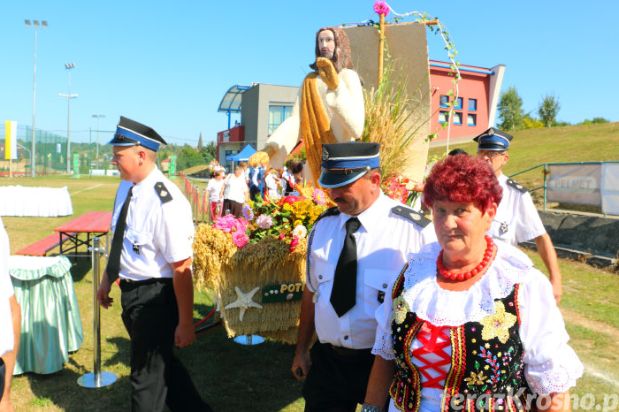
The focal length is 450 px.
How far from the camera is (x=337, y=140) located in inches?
142

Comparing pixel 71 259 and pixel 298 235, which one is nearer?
pixel 298 235

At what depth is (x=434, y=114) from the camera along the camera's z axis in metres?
3.91

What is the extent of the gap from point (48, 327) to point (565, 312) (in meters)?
6.09

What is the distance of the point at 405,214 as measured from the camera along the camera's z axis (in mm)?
2322

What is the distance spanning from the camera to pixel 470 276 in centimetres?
164

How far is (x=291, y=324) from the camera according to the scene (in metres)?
3.50

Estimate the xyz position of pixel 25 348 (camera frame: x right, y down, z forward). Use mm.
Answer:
(-2534, 1273, 4057)

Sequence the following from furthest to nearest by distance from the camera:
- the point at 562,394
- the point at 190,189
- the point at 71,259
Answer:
the point at 190,189 > the point at 71,259 > the point at 562,394

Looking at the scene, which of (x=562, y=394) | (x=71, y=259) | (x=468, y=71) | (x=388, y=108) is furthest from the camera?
(x=468, y=71)

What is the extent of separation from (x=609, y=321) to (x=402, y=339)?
532 centimetres

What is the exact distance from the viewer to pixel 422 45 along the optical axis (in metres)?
3.90

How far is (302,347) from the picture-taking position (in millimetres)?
2561

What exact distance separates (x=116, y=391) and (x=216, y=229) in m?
1.79

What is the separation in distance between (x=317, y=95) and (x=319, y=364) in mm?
2136

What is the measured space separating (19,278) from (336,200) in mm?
3271

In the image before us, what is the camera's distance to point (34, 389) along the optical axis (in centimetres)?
389

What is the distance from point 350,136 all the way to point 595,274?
695 cm

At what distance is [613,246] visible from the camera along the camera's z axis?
29.5ft

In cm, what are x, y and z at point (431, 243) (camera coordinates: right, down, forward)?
(51, 16, 190)

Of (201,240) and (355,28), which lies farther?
(355,28)

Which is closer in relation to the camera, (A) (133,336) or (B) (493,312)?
(B) (493,312)

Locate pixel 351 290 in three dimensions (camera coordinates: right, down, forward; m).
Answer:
(0.20, 0.41, 2.20)
